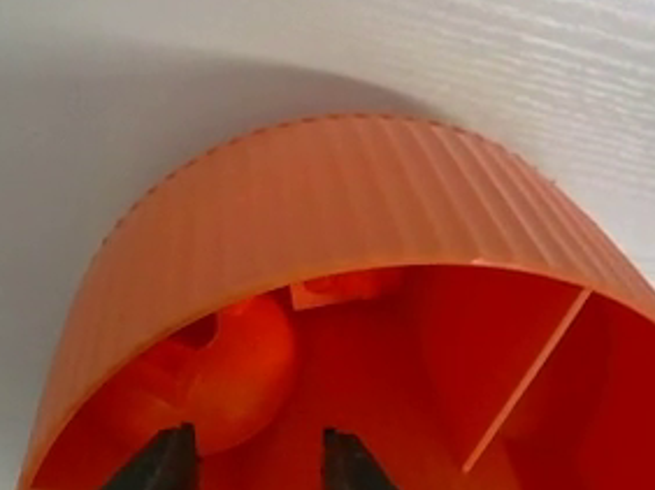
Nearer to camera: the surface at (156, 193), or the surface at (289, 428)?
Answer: the surface at (289, 428)
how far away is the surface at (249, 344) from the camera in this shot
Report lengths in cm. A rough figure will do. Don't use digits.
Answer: eighteen centimetres
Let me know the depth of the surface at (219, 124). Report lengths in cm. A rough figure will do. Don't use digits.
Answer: twenty-three centimetres
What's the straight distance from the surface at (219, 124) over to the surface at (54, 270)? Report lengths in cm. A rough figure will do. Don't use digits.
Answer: six centimetres
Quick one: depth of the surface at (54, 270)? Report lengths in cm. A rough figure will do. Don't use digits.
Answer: twenty-four centimetres
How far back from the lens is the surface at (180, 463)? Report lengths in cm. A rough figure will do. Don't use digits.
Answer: thirteen centimetres
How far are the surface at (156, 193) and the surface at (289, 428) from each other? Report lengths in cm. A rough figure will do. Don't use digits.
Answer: six centimetres
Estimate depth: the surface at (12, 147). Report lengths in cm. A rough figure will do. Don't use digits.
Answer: twenty-two centimetres
